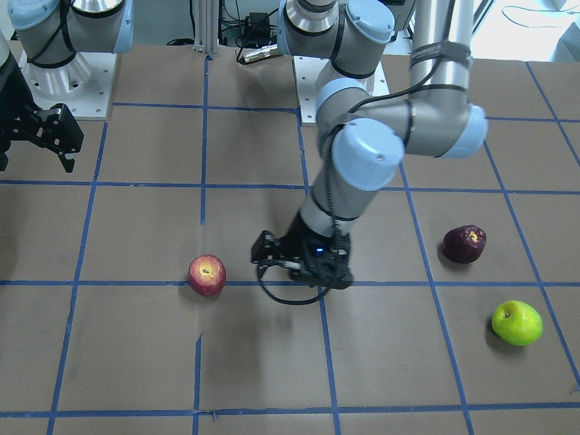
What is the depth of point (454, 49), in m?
0.546
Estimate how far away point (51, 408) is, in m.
0.724
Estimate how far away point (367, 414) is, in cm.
74.5
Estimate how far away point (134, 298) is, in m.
0.831
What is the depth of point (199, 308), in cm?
82.7
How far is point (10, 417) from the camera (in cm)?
71.7
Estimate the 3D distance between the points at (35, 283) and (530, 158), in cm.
118.7
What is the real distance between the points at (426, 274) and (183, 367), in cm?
53.2
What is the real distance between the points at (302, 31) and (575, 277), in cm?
78.9
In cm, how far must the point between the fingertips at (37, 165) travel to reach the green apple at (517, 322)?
85.1
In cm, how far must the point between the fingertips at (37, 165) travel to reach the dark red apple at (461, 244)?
78.8
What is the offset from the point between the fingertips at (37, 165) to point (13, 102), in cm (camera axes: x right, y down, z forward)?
3.3, -5.2, -12.4
